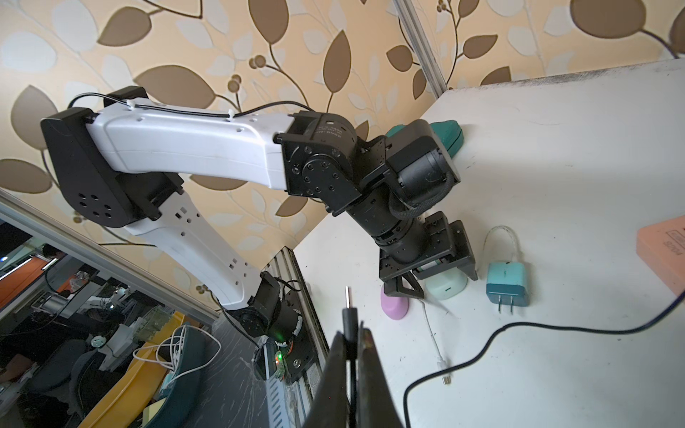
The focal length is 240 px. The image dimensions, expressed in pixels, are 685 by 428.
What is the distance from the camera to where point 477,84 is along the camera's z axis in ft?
2.313

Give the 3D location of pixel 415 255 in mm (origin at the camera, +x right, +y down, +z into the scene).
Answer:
(84, 53, 296)

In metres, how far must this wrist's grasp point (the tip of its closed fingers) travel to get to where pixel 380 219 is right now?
0.184

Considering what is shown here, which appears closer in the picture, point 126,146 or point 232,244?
point 126,146

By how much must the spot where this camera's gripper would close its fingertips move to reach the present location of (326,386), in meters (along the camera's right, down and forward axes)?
(-0.007, -0.003, -0.026)

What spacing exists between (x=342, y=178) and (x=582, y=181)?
0.355m

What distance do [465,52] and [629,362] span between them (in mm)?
711

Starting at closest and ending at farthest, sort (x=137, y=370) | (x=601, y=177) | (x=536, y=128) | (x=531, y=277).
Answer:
(x=531, y=277) → (x=601, y=177) → (x=536, y=128) → (x=137, y=370)

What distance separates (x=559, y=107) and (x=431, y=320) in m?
0.444

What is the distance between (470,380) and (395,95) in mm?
740

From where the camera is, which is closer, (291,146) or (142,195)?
(291,146)

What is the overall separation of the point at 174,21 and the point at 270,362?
702 millimetres

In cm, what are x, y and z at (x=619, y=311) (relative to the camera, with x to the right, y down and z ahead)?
(26.9, 9.4, 23.8)

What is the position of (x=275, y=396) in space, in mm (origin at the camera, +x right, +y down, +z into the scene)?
(-128, 309, 425)

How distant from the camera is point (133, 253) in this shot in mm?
630

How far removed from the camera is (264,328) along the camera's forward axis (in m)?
0.427

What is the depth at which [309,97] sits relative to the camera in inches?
26.89

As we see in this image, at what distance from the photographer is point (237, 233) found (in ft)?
2.318

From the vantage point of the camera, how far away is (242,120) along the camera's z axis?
23.5 centimetres

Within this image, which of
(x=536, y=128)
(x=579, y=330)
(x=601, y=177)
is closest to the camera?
(x=579, y=330)

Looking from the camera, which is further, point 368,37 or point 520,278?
point 368,37

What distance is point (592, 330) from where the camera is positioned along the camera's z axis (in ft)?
0.791

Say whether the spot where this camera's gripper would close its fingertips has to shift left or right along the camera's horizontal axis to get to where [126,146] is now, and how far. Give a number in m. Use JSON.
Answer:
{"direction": "left", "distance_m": 0.218}

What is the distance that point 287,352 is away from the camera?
0.455 metres

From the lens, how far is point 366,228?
0.282m

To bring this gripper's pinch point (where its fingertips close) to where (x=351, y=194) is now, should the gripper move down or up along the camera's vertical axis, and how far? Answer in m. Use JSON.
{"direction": "up", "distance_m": 0.065}

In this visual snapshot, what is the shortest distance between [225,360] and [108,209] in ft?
1.582
